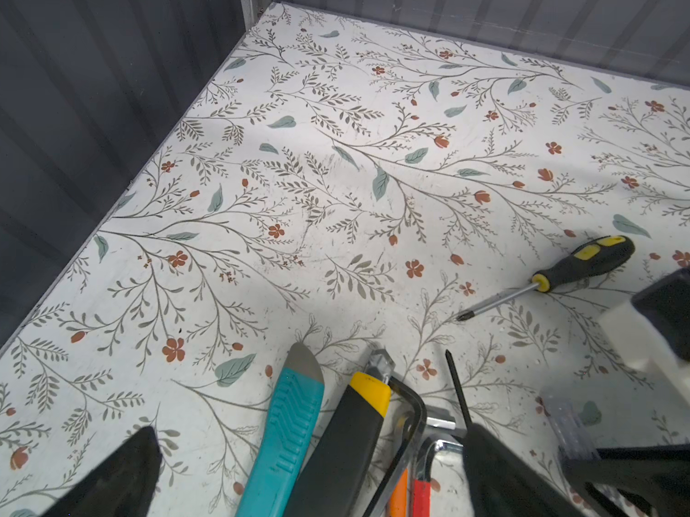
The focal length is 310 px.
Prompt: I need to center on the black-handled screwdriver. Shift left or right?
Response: right

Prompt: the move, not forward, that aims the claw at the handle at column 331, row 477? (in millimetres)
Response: right: 15 mm and down: 108 mm

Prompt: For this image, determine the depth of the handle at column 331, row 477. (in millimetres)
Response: 193 mm

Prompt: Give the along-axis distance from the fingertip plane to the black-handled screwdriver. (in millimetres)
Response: 162 mm

